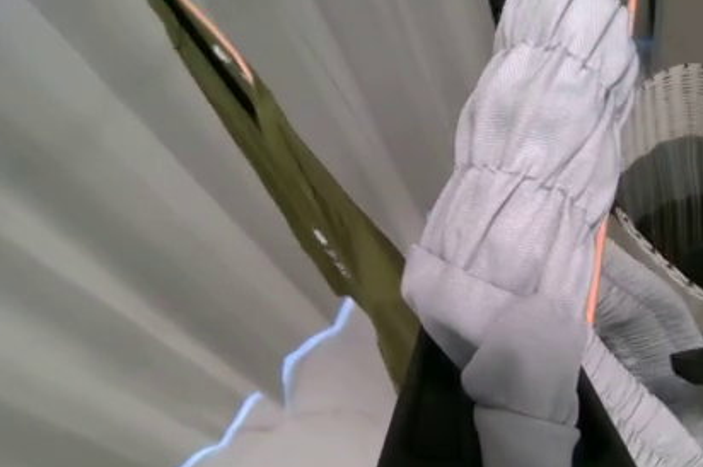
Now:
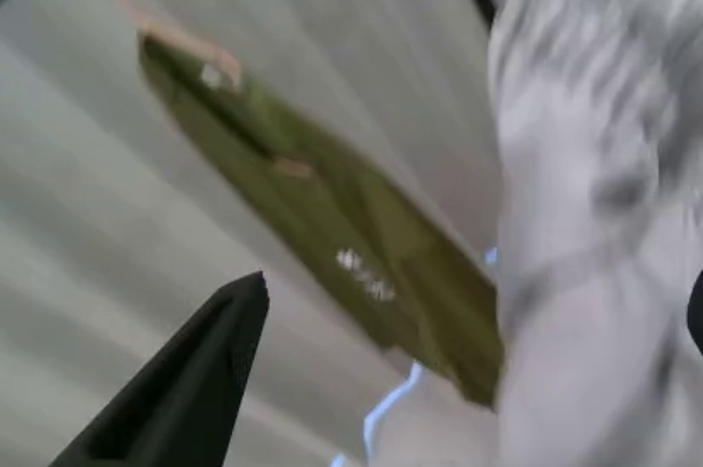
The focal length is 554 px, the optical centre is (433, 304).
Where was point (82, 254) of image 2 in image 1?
[1, 156]
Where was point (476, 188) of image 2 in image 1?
[431, 147]
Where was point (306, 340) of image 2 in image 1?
[237, 276]
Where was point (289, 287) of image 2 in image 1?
[227, 221]
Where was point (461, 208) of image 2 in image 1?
[412, 165]
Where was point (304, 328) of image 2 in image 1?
[237, 264]
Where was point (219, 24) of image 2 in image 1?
out of view
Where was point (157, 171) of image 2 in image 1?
[99, 77]
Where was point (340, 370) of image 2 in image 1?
[267, 310]
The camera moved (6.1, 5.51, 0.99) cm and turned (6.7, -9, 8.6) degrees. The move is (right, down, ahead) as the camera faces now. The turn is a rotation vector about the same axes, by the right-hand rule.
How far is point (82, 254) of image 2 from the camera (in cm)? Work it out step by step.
Match in image 1: (1, 156)
Lens distortion: too large to triangulate
Depth by eye ≈ 96.3 cm
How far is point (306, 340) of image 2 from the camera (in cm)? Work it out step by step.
Match in image 1: (237, 276)
Lens distortion: small
Corrected for the turn = (237, 276) rotated by (-6.7, 9, -8.6) degrees = (333, 363)
Parallax in x = 333 − 306 = 27 px
Pixels from centre = 333 − 433 = -100 px
Depth = (focal length × move right − pixels from centre × move ahead) / parallax = (554 × 6.1 − (-100) × 0.99) / 27 = (3379.4 − (-99)) / 27 = 3478.4 / 27 = 128.8 cm
